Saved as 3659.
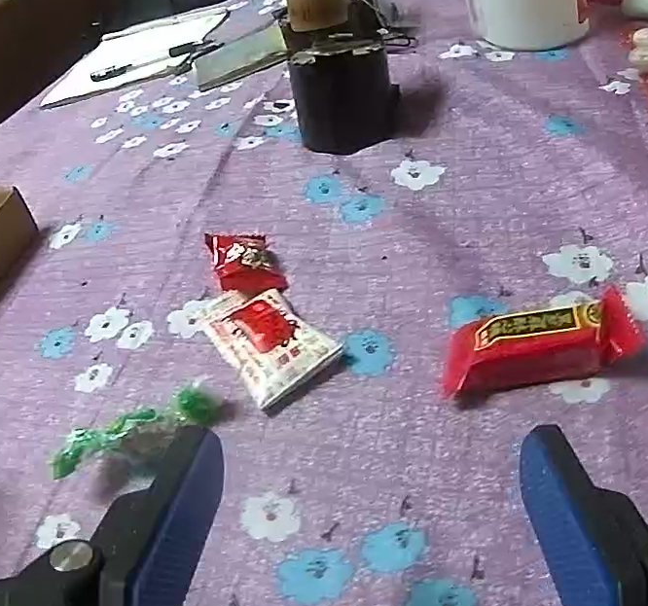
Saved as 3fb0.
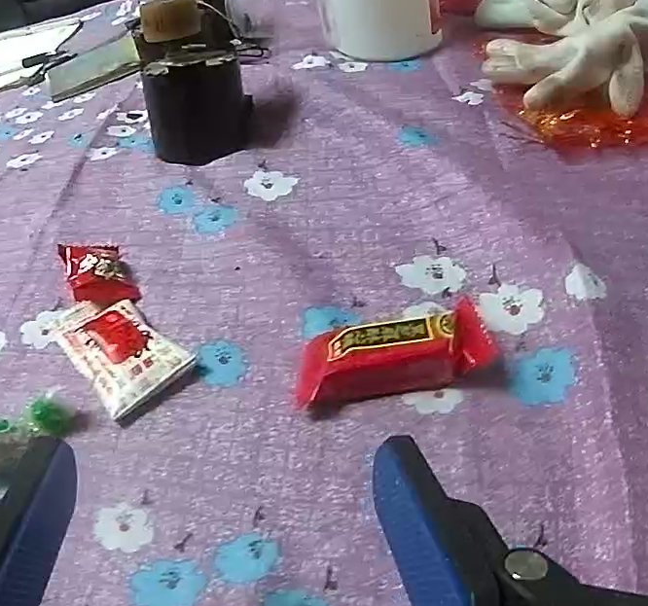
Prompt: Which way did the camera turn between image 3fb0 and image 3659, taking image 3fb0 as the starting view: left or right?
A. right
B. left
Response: B

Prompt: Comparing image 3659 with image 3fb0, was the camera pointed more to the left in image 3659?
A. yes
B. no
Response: A

